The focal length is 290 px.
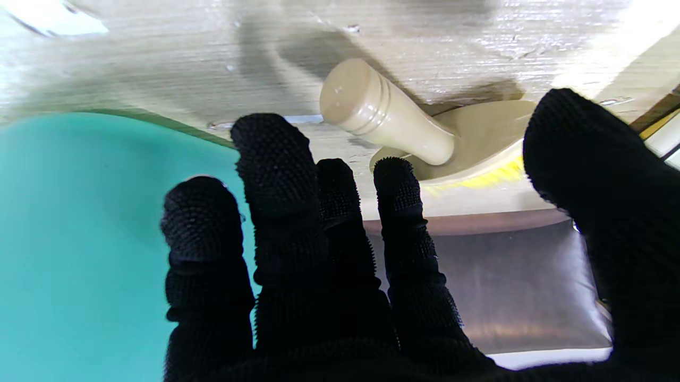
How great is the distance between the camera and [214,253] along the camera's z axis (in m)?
0.074

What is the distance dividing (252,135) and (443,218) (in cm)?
45.3

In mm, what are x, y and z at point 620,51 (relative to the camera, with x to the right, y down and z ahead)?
(97, -49, 100)

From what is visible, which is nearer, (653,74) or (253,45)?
(253,45)

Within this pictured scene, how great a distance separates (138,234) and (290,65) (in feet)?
0.286

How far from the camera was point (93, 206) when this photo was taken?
0.346 feet

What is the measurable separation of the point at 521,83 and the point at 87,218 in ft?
0.568

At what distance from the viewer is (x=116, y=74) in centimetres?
9.7

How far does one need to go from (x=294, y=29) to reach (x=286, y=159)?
4.5cm

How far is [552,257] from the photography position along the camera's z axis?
1.581 ft

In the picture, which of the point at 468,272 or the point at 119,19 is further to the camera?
the point at 468,272

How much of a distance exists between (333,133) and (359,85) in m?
0.066

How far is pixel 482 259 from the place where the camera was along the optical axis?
19.28 inches

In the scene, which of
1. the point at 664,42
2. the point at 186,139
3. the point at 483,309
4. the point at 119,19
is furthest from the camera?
the point at 483,309

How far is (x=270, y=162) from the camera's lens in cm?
6.2

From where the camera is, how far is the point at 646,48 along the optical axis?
99 mm

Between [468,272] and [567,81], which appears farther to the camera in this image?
[468,272]

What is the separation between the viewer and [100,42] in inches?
3.30

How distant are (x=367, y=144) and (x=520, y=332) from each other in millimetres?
475

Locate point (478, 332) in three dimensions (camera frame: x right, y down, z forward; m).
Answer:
(0.212, 0.232, 0.466)

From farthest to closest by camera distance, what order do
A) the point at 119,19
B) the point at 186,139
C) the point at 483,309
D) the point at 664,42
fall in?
1. the point at 483,309
2. the point at 186,139
3. the point at 664,42
4. the point at 119,19

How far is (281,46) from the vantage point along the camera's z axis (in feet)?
0.295

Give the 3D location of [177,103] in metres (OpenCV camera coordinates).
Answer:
(-0.068, -0.034, 0.116)
